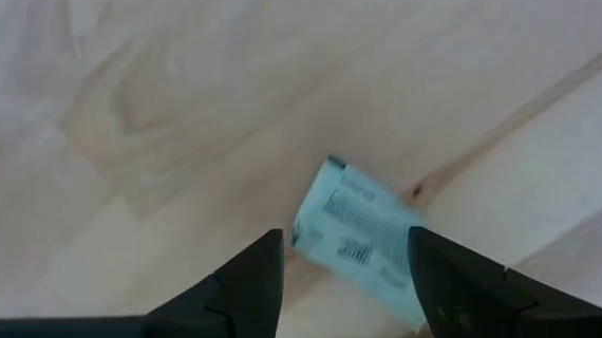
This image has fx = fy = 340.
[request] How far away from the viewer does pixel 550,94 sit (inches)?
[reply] Around 4.2 inches.
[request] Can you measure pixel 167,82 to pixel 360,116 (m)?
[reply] Around 0.062 metres.
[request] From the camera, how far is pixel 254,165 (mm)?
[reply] Around 113 millimetres.
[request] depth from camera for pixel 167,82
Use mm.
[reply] Around 109 millimetres.
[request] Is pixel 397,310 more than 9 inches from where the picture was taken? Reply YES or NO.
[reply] NO.
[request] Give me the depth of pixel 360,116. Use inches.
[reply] Around 4.3 inches.
